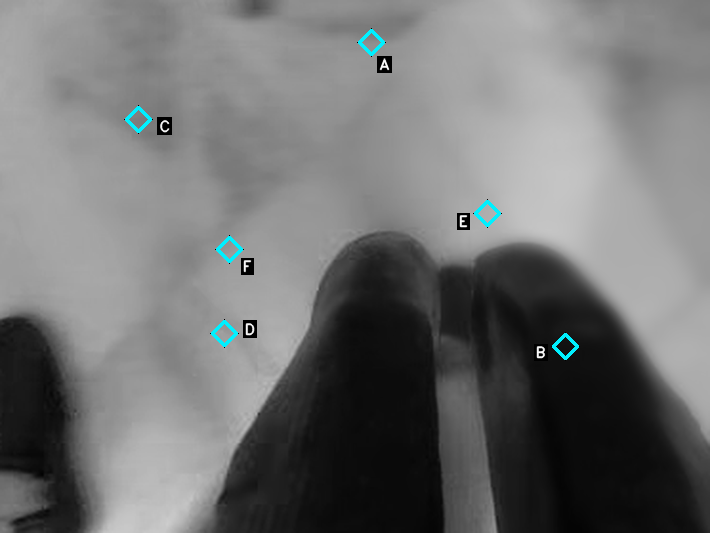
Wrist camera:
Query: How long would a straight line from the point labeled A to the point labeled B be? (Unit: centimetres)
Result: 57.4
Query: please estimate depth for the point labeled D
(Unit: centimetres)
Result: 64.7
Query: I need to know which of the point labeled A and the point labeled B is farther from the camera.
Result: point labeled A
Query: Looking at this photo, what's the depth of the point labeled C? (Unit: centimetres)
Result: 64.1
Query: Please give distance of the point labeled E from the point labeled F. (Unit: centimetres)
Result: 21.3
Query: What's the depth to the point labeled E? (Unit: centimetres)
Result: 61.3
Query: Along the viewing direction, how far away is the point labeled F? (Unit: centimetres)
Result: 64.1
